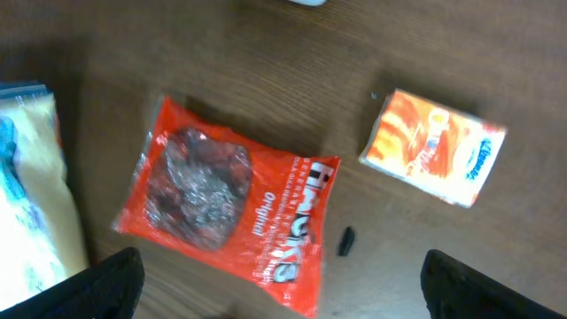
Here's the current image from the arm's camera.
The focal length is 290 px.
From the fingertips, the distance to the crinkly plastic wet-wipe packet at x=434, y=145 comes to 13.7 cm.
